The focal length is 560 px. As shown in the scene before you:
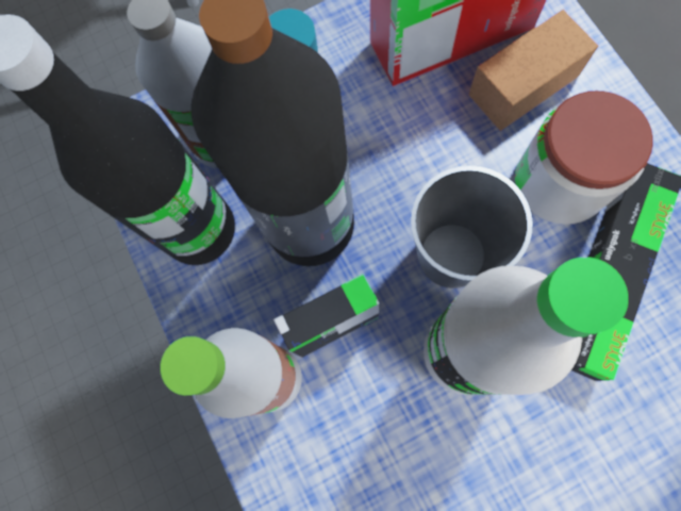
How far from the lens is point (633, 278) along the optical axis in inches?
18.77

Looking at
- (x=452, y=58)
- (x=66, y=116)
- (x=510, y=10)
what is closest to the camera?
(x=66, y=116)

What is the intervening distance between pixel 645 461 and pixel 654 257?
0.176 meters

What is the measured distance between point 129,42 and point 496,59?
3.756 ft

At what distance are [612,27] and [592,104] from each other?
0.513m

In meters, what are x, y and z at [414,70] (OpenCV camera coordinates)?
(0.075, -0.188, 0.566)

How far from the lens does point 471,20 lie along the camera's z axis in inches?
20.60

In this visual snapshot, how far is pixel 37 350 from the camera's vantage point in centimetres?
120.6

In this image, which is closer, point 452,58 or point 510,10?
point 510,10

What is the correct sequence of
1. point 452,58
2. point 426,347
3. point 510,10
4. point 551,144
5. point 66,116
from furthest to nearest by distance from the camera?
1. point 452,58
2. point 510,10
3. point 426,347
4. point 551,144
5. point 66,116

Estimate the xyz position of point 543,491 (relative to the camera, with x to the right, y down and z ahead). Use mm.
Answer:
(174, 202, 477)

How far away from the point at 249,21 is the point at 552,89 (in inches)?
15.67

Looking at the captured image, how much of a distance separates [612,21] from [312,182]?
0.737m

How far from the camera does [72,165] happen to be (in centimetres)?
34.1

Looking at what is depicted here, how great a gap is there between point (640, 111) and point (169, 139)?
366 mm

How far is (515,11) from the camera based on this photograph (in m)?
0.539

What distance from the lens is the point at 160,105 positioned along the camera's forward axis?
1.498 feet

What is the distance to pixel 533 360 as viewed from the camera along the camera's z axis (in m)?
0.286

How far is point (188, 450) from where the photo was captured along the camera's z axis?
44.78 inches

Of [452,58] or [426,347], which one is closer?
[426,347]

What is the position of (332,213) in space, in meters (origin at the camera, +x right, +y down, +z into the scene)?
(-0.006, -0.032, 0.420)

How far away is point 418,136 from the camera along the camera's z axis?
563 mm

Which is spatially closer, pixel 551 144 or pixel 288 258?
pixel 551 144
